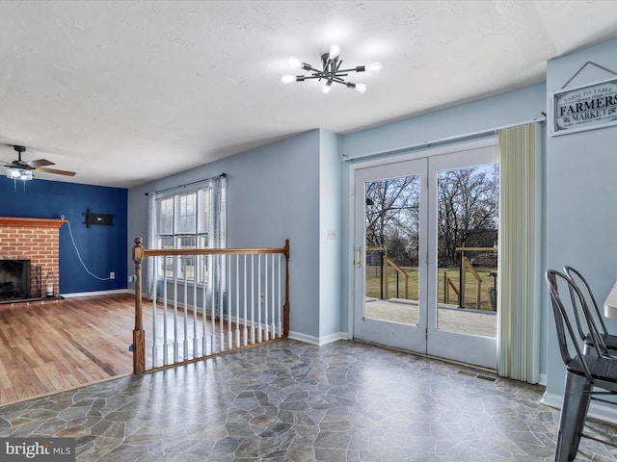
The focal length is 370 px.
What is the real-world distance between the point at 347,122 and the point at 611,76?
220 cm

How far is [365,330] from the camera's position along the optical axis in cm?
412

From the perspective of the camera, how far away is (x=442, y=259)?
3.54 metres

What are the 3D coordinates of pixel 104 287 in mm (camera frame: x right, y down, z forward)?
(-4470, 1236, 8047)

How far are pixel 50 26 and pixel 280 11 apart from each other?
4.42 feet

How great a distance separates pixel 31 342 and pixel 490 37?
5323mm

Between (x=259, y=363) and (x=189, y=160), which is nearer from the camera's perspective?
(x=259, y=363)

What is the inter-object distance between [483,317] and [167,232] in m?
5.81

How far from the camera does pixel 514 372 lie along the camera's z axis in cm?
300

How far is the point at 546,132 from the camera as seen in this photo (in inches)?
113

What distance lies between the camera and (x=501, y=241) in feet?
10.1

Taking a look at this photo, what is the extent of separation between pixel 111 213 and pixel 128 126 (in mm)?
4847

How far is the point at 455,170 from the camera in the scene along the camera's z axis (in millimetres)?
3480

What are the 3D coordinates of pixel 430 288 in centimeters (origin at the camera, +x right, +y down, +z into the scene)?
(120, 57, 362)

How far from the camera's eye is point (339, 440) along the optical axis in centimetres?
212

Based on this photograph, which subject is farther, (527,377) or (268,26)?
(527,377)

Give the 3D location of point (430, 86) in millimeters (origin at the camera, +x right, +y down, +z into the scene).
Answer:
(999, -1188, 3006)

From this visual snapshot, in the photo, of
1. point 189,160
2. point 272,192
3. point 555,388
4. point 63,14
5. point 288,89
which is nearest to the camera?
point 63,14

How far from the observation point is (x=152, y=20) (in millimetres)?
2096

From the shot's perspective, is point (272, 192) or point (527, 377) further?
point (272, 192)

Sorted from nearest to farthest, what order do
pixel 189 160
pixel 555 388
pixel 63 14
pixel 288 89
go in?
1. pixel 63 14
2. pixel 555 388
3. pixel 288 89
4. pixel 189 160

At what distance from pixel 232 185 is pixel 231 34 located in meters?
3.25

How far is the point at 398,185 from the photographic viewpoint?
12.8 ft
